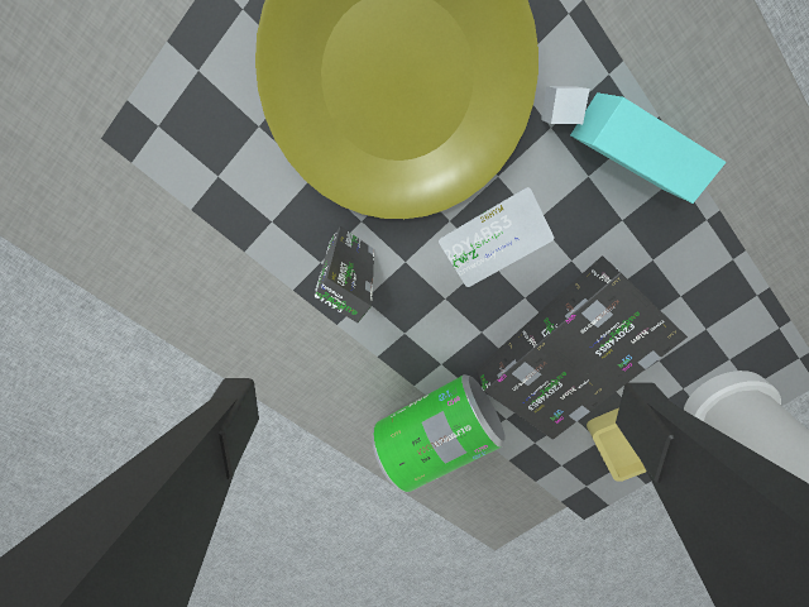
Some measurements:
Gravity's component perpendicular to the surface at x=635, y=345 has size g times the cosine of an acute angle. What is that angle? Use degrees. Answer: 0
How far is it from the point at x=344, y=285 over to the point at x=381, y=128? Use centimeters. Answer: 12.7
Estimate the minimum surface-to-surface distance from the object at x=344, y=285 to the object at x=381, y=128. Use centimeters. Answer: 2.2
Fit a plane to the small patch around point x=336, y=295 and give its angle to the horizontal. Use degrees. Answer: 1
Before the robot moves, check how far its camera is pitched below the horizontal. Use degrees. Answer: 61
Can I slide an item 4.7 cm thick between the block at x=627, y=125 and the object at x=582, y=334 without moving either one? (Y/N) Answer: Y.
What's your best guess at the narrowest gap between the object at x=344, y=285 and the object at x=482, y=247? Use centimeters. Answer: 5.5
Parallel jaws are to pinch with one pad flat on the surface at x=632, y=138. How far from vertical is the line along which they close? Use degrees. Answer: 0
